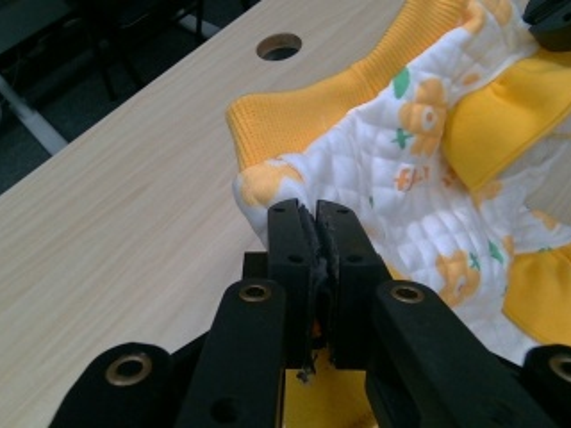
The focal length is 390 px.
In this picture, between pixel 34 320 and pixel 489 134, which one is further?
pixel 34 320

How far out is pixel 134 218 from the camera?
1.029 ft

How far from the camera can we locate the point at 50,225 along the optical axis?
1.063ft

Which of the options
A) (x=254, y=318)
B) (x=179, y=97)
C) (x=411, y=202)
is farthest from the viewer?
(x=179, y=97)

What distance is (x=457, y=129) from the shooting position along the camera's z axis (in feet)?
0.485

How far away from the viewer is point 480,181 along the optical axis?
0.146 metres

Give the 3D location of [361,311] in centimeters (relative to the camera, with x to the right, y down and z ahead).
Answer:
(1.6, 2.0, 8.0)

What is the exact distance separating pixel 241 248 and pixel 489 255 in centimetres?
16.7

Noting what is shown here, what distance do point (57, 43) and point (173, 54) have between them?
69.8 cm

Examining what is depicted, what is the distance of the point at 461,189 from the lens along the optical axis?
169 mm

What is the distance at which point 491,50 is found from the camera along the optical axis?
13.5 centimetres

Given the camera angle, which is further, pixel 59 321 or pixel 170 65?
pixel 170 65

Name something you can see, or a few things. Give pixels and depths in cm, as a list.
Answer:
- cloth [397,168]: 14.2 cm

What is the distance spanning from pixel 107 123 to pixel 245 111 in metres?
0.316

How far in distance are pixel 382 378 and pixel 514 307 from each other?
0.607 ft

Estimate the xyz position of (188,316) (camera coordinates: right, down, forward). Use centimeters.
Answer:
(-6.6, 6.9, 26.0)

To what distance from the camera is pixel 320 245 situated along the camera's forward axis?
0.316 feet

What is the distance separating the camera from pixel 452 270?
147mm
